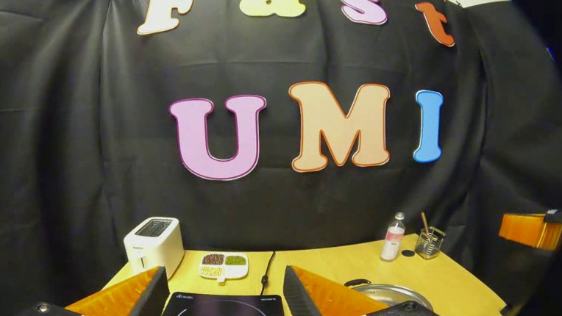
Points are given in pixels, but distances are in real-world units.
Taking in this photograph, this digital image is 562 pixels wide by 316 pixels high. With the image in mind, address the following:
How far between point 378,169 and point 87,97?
1.039m

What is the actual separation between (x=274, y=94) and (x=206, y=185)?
0.383 metres

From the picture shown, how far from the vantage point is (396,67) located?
0.708 m

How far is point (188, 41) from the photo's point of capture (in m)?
0.638

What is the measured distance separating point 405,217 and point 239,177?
26.22 inches

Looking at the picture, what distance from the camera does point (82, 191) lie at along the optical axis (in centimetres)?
56.5

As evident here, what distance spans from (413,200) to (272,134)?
0.619 metres

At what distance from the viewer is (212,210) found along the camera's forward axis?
719 mm

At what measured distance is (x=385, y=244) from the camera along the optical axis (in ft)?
2.218

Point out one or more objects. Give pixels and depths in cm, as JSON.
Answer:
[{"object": "pot", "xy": [390, 293], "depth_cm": 44.5}]

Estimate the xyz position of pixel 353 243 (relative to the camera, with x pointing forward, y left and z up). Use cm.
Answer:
(80.0, -28.7, -35.2)

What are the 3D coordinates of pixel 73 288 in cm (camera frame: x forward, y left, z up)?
(44.2, 68.2, -52.9)

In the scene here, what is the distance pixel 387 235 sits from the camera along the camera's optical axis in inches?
26.72

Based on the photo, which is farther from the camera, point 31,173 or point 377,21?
point 377,21

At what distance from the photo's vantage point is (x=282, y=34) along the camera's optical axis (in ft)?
2.168

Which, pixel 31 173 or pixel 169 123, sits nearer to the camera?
pixel 31 173

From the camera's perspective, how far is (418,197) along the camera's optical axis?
79.8cm
